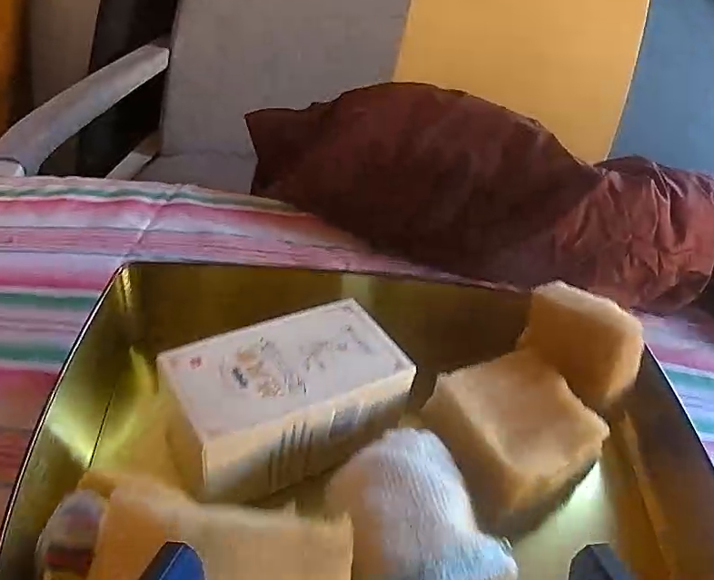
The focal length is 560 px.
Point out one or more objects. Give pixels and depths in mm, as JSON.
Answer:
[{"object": "white sock", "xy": [421, 545], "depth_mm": 167}, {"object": "white box", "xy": [289, 387], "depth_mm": 208}]

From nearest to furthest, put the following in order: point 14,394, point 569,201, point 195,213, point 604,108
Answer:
1. point 14,394
2. point 569,201
3. point 195,213
4. point 604,108

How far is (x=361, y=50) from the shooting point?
2.717 feet

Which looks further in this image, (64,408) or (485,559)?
(64,408)

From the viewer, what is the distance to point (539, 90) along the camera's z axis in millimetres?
823

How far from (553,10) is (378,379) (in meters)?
0.80

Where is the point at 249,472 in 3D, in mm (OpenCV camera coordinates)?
(-41, 67, 198)

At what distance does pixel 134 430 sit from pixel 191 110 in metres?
0.77

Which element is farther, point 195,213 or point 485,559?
point 195,213

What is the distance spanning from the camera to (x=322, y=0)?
2.625 feet

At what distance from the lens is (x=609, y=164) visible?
377mm

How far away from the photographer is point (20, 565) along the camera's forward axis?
14.2 centimetres

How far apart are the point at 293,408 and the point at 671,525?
18.2 centimetres

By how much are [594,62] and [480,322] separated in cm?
71.2

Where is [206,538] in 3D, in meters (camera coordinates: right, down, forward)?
(-0.042, 0.066, 0.138)

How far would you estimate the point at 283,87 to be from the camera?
86.2 cm

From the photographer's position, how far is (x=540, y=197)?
331mm

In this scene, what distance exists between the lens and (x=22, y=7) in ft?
3.23
